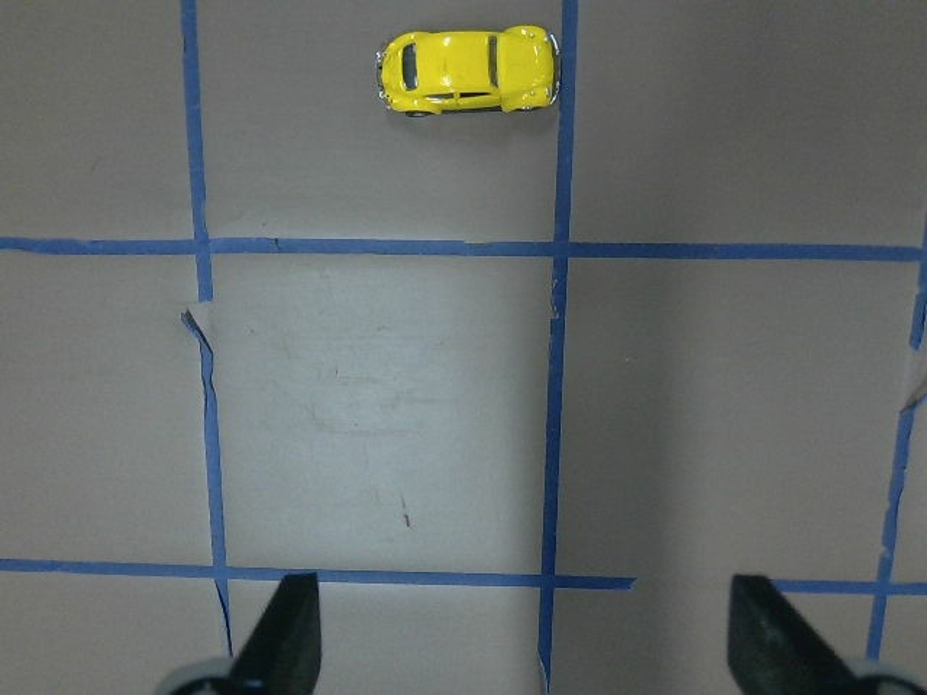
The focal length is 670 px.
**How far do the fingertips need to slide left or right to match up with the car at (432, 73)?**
3.5 centimetres left or so.

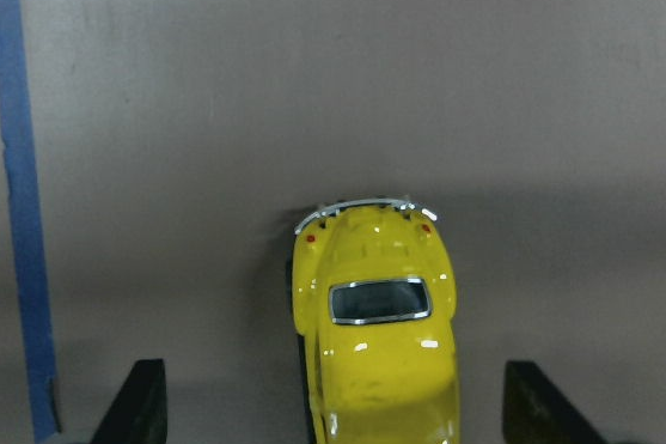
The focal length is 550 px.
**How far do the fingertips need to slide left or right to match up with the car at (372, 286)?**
1.1 centimetres right or so.

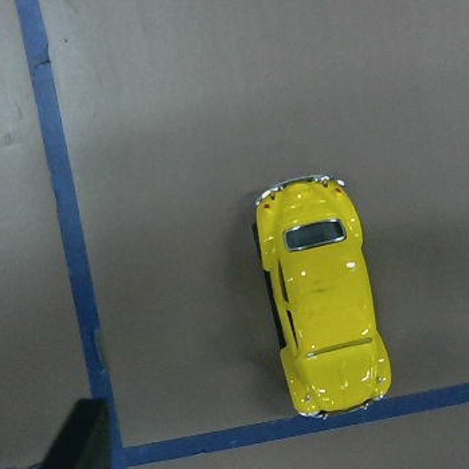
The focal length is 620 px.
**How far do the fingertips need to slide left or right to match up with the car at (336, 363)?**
2.7 centimetres right or so.

